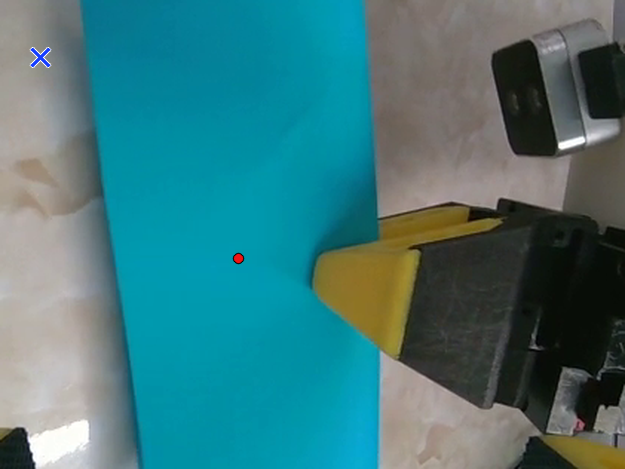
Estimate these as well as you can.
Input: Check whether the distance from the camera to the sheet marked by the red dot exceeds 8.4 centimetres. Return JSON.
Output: {"answer": true}
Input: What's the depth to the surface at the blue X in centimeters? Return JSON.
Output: {"answer_cm": 18.4}
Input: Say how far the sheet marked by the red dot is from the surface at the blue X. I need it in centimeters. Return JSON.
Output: {"answer_cm": 9.2}
